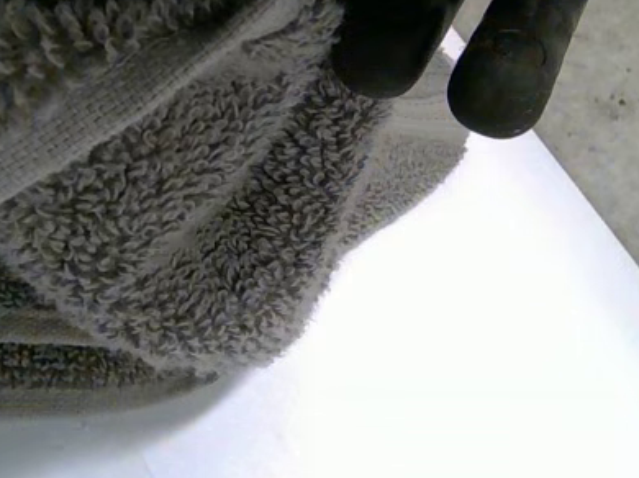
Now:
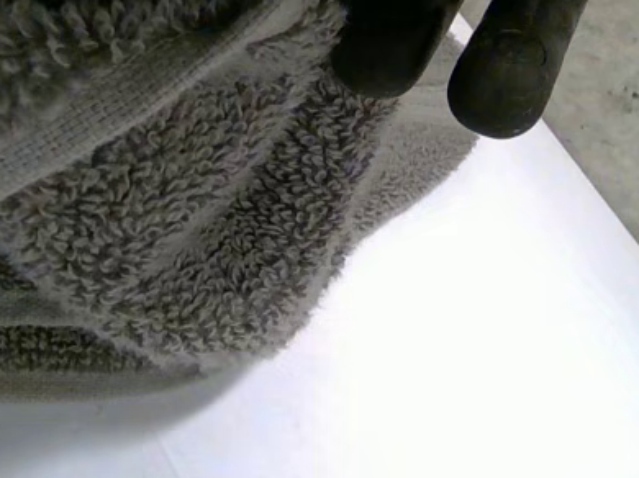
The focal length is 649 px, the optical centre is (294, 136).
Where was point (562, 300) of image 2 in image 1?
[548, 307]
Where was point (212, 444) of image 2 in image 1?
[194, 457]
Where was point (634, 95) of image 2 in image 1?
[621, 102]
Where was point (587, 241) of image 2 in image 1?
[574, 248]
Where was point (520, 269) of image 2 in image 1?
[506, 277]
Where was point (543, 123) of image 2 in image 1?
[533, 130]
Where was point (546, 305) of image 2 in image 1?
[532, 313]
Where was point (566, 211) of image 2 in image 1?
[553, 219]
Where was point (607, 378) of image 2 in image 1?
[592, 385]
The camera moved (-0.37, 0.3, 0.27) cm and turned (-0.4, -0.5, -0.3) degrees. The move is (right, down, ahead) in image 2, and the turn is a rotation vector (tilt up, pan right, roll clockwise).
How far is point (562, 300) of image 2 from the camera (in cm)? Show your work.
Same point in image 1: (548, 307)
Lens distortion: small
Corrected for the turn = (548, 307) rotated by (0.4, 0.5, 0.3) degrees = (553, 304)
Parallax in x = 553 - 562 = -9 px, too small to triangulate
Estimated depth: about 37.2 cm
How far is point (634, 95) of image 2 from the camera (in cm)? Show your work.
Same point in image 1: (621, 102)
Lens distortion: small
Corrected for the turn = (621, 102) rotated by (0.4, 0.5, 0.3) degrees = (628, 99)
Parallax in x = 628 - 634 = -6 px, too small to triangulate
Estimated depth: about 57.6 cm
